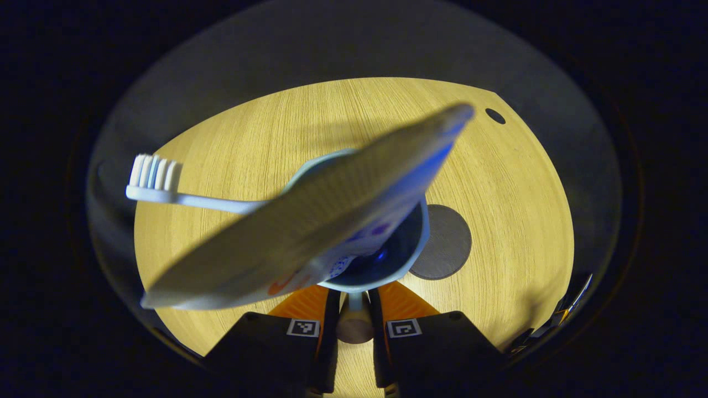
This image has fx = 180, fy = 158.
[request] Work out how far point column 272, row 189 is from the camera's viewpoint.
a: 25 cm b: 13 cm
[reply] a: 25 cm
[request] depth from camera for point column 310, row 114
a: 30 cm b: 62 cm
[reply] a: 30 cm
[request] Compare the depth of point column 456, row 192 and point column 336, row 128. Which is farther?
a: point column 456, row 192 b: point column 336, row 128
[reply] b: point column 336, row 128
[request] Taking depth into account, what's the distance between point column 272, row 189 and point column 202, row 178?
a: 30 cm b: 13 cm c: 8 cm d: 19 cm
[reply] d: 19 cm
